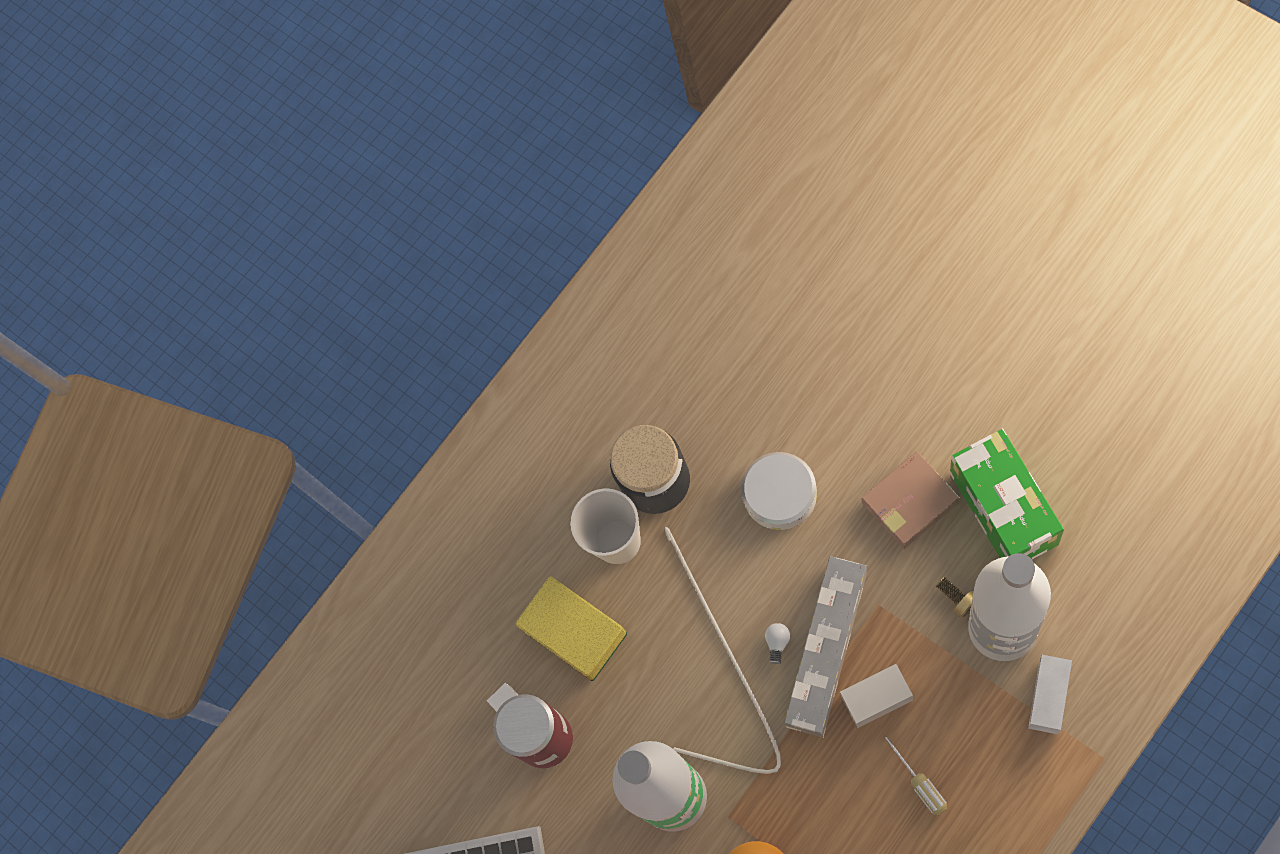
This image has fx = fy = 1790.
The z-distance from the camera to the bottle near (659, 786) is 176 centimetres.
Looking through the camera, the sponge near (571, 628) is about 201 centimetres away.
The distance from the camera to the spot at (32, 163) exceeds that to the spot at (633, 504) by 144 centimetres.
